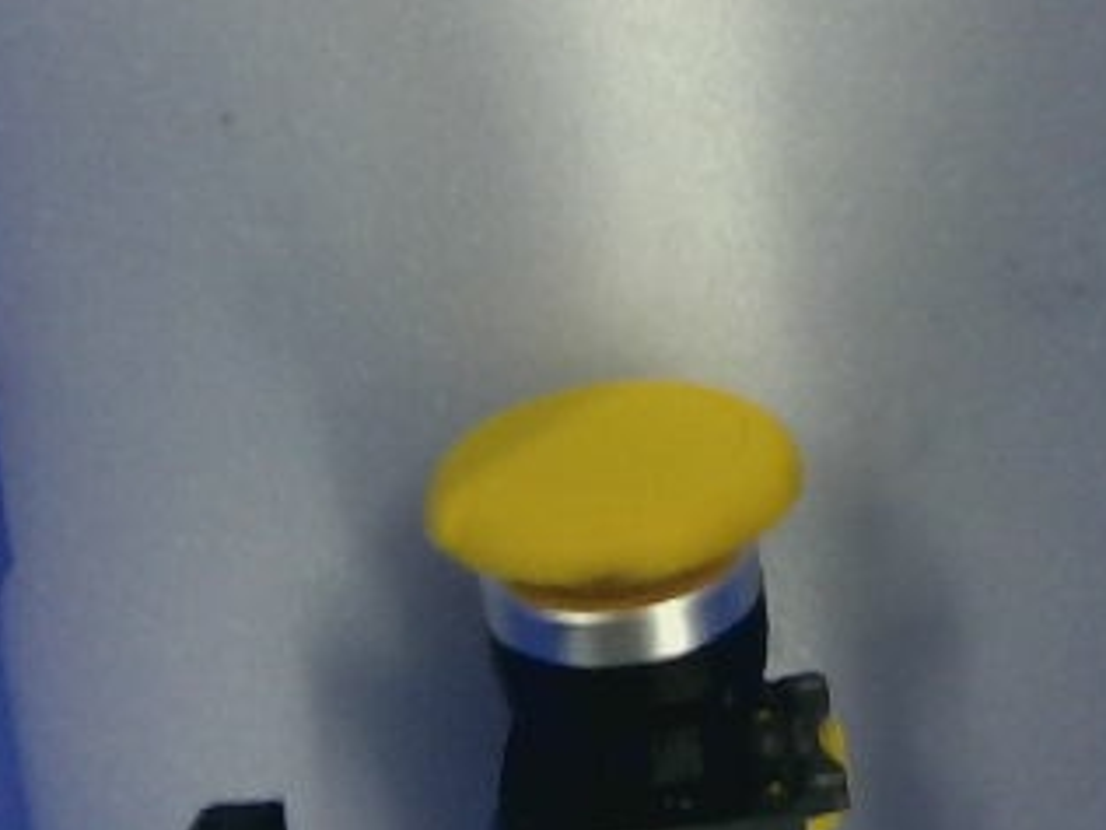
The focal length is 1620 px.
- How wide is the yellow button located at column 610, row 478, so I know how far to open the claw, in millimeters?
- 39 mm
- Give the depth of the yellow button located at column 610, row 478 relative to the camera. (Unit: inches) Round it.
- 7 in
